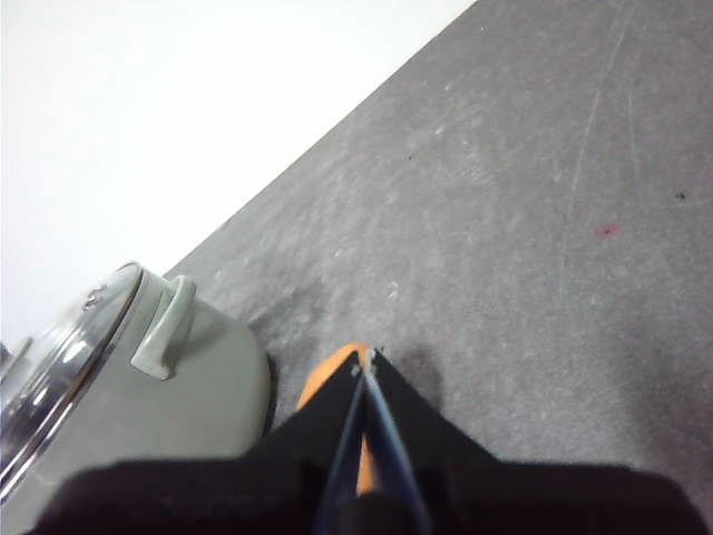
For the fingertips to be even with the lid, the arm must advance 16 cm.
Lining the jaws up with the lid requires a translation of 21 cm left and 11 cm down.
